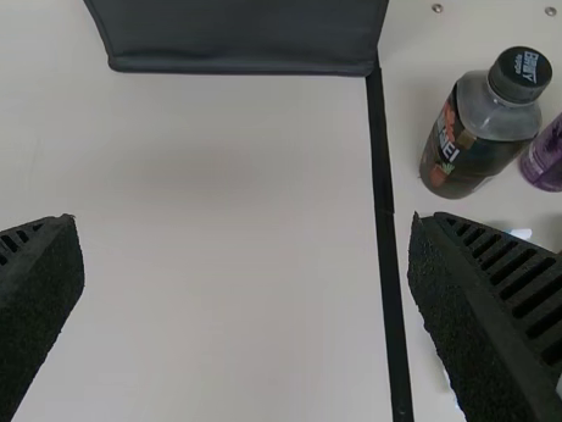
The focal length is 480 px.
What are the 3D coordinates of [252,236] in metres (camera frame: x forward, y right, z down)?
(0.465, -0.027, 0.024)

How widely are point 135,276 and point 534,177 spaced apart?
40.6 cm

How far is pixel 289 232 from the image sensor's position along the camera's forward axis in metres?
0.47

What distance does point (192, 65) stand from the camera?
52.9cm

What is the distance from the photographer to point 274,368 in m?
0.42

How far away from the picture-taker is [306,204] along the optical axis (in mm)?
479

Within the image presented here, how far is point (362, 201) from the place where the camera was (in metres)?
0.48

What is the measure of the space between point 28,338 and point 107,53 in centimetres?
50.0

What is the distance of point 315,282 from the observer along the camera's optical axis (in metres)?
0.45

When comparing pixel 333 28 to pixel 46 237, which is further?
pixel 333 28

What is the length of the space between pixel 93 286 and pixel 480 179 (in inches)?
14.54

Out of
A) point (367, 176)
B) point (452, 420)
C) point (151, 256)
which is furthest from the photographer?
point (367, 176)

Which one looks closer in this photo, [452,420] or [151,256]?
[452,420]

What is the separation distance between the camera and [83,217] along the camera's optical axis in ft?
1.53

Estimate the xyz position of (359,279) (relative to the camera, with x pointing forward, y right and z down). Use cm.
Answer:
(45.0, 7.3, 6.4)

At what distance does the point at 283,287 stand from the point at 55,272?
35.5 cm

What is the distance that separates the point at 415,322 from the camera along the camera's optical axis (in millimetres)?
436

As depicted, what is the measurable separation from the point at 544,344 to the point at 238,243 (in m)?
0.40

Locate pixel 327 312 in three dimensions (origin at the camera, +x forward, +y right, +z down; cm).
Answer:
(43.8, 4.2, 9.2)

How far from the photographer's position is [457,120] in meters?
0.39

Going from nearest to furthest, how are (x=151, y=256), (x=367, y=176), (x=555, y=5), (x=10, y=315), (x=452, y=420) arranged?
(x=10, y=315) < (x=452, y=420) < (x=151, y=256) < (x=367, y=176) < (x=555, y=5)

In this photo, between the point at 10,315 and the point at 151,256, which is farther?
the point at 151,256

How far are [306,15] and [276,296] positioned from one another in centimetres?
27.4
